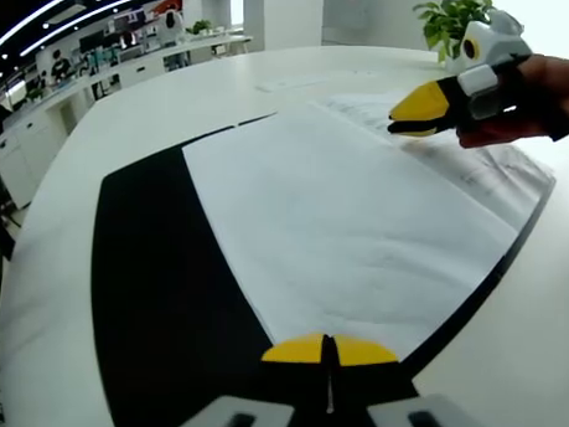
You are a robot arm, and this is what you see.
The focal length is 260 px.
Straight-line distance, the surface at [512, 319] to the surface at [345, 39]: 3.604 m.
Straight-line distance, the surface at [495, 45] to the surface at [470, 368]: 0.260 m.
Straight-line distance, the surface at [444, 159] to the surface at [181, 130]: 0.326 m.
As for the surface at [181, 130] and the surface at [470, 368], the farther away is the surface at [181, 130].
